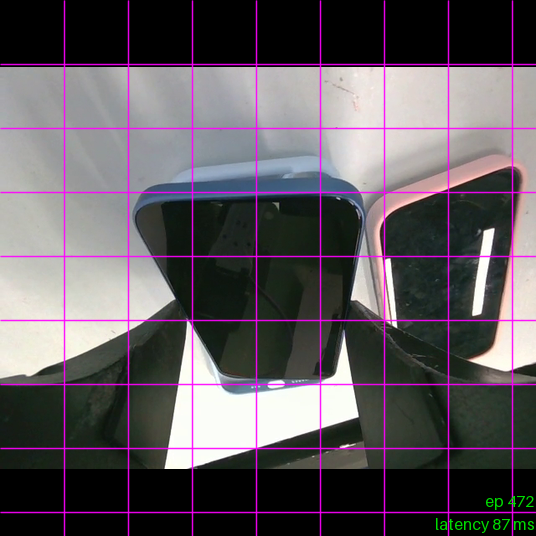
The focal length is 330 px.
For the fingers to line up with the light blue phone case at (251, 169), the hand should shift 0.6 centimetres left.
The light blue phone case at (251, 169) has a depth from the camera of 13.9 centimetres.
